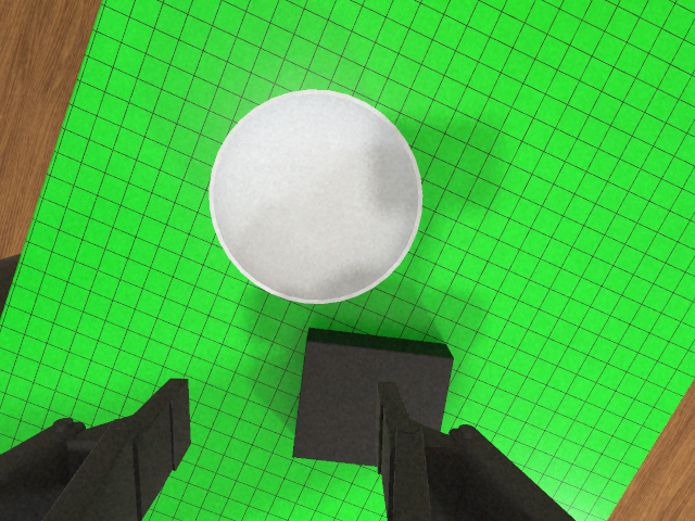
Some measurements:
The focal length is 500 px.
(1) hmm, the box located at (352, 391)... left of my hand or right? Answer in a sentence.
Solution: To grasp the box, the jaws have to slide right.
(2) Current distance from fingertips to the bowl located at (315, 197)? Answer in a sentence.
Solution: The bowl is located 0.242 m from the end effector's fingertips.
(3) What side-to-side motion aligns the claw with pixel (11, 380)? Answer in a sentence.
Solution: The sideways correction needed to align the end effector with pixel (11, 380) is 0.261 m to the left.
